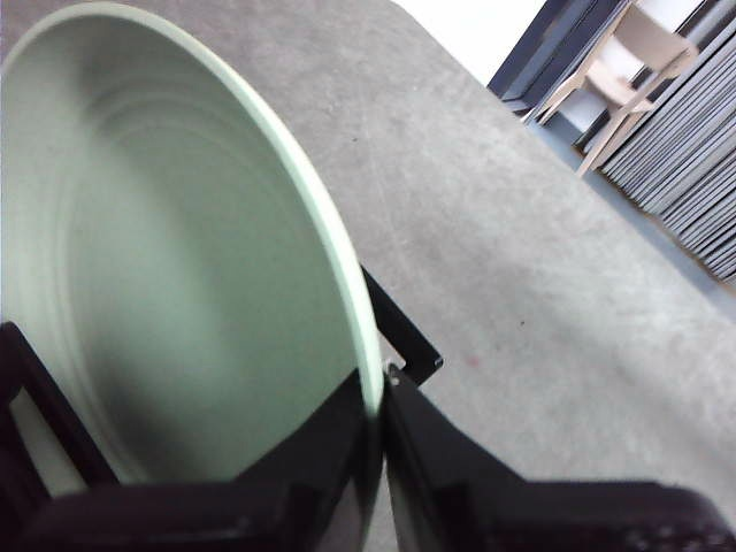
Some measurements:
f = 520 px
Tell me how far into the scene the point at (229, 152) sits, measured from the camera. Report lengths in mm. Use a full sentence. Along the camera's viewing axis, the point at (229, 152) is 145 mm out.
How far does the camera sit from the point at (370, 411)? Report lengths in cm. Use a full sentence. The estimated depth of the point at (370, 411) from the camera is 11.1 cm.
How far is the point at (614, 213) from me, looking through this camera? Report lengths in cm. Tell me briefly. The depth of the point at (614, 213) is 77.4 cm.
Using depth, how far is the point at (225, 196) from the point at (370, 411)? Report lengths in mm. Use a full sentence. The vector from the point at (225, 196) to the point at (370, 411) has a length of 78 mm.
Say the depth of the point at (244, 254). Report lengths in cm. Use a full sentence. The camera sees the point at (244, 254) at a depth of 15.3 cm.
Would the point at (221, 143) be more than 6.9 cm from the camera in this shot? Yep.
